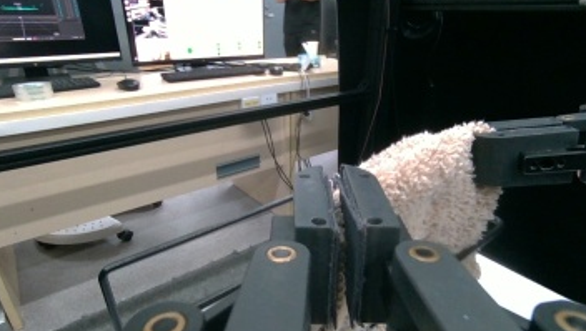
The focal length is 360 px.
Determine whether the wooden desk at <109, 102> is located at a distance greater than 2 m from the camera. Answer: no
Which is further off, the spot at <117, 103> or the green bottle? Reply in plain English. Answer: I can't spot any green bottle.
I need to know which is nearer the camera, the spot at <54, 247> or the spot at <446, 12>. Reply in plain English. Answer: the spot at <446, 12>
